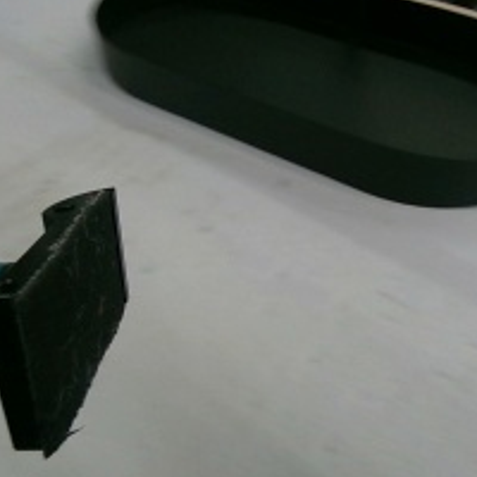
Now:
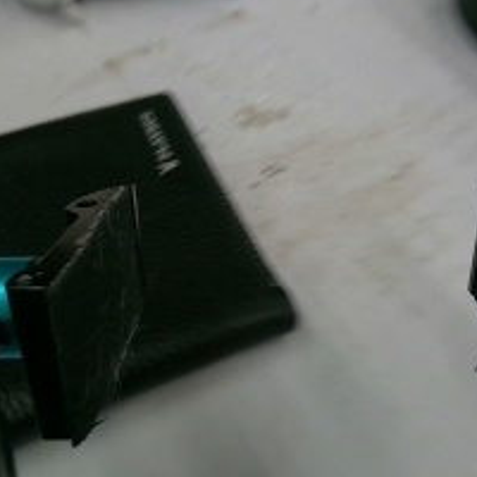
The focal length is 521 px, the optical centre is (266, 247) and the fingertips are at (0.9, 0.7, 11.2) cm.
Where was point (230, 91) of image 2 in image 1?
out of view
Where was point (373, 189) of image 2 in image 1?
[26, 204]
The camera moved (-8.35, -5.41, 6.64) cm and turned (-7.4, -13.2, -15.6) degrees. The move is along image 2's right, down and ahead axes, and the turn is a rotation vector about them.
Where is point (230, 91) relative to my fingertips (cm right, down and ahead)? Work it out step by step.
Same point in image 1: out of view, so can't triangulate
Depth by eye: about 22.3 cm
Right of the camera = (x - centre x) * depth / focal length = (230 - 266) * 22.3 / 521 = -1.5 cm
Down from the camera = (y - centre y) * depth / focal length = (91 - 247) * 22.3 / 521 = -6.7 cm
Offset = (right, down, depth) - fingertips = (-1.5, -6.7, 22.3) - (0.9, 0.7, 11.2) = (-2.4, -7.4, 11.1) cm
Between the fingers? no
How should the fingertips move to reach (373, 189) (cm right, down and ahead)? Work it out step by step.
Same point in image 1: (26, 204)
Lens distortion: small
Corrected for the turn = (26, 204) rotated by (7.4, 13.2, 15.6) degrees = (182, 96)
Shift in x = 182 - 373 = -191 px
Pixels from centre = 182 - 266 = -84 px
Depth = (focal length * move right - pixels from centre * move ahead) / shift = (521 * (-8.35) - (-84) * 6.64) / (-191) = (-4350.35 - (-557.76)) / (-191) = -3792.59 / (-191) = 19.9 cm
Right of the camera = (x - centre x) * depth / focal length = (373 - 266) * 19.9 / 521 = 4.1 cm
Down from the camera = (y - centre y) * depth / focal length = (189 - 247) * 19.9 / 521 = -2.2 cm
Offset = (right, down, depth) - fingertips = (4.1, -2.2, 19.9) - (0.9, 0.7, 11.2) = (3.2, -2.9, 8.7) cm
Between the fingers? no
